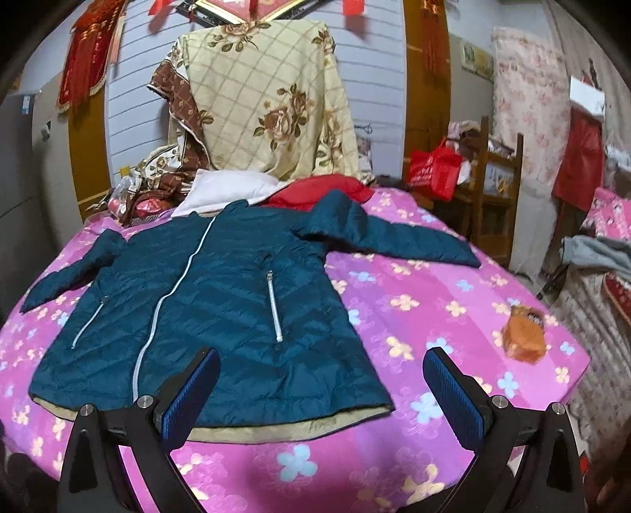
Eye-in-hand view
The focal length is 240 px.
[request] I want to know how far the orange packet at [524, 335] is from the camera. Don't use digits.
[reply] twenty-six centimetres
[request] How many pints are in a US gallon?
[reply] 8 pints
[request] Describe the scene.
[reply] A dark teal quilted jacket is spread out on a bed with a pink floral sheet, with pillows and a patterned blanket behind it. A small orange-brown packet lies to the right, and the room around the bed is cluttered with fabrics, bags and a wooden chair. Two black gripper fingers with blue pads reach in from the bottom.
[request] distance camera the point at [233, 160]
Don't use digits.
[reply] one hundred four centimetres
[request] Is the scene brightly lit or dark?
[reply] Fairly bright indoor light
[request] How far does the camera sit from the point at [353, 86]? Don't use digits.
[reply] one hundred two centimetres
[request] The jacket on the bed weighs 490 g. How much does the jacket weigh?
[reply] The jacket weighs 490 g.
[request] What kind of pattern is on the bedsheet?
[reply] Floral
